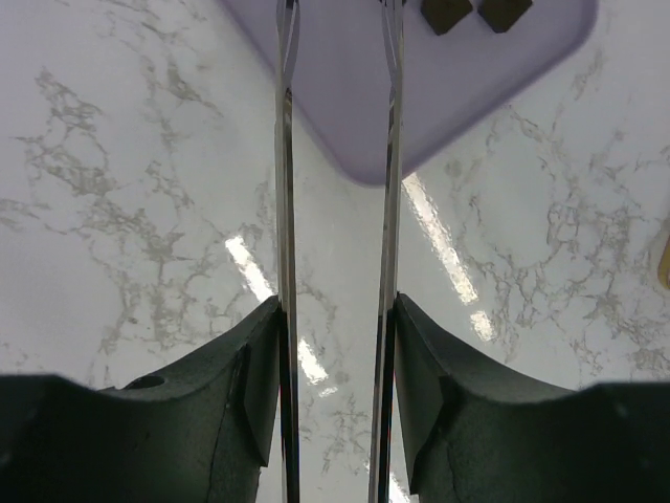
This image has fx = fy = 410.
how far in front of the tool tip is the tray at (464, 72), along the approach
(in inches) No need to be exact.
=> Moving straight along its axis, the tool tip reaches the level of the tray at (464, 72) after 8 in.
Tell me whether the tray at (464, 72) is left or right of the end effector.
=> With the gripper as reference, the tray at (464, 72) sits to the right.
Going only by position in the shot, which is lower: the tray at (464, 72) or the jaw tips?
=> The jaw tips are lower in the shot.
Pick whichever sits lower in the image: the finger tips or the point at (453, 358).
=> The point at (453, 358) is lower in the image.
